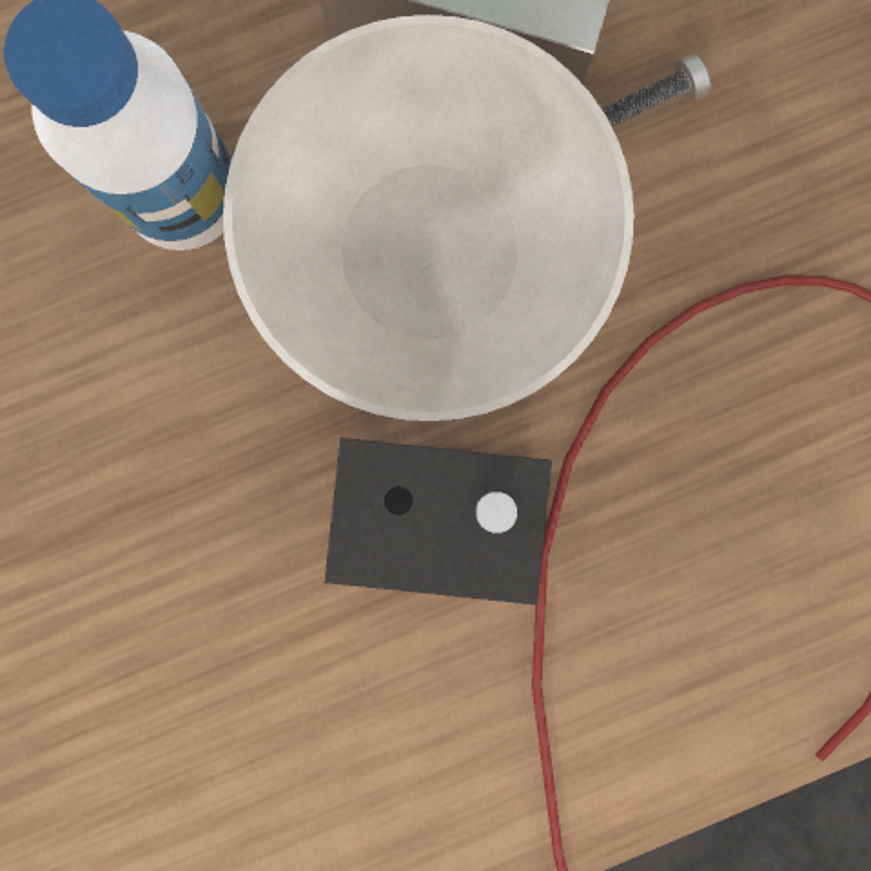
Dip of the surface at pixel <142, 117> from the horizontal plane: 71 deg
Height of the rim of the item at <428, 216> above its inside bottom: 0.052 meters
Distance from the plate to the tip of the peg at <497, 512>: 0.011 meters
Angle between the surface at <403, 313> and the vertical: 90 deg
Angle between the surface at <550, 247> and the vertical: 42 deg
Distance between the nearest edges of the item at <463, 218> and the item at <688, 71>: 0.024 meters
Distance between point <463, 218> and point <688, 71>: 0.095 meters
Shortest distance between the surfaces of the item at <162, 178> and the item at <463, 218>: 0.008 meters
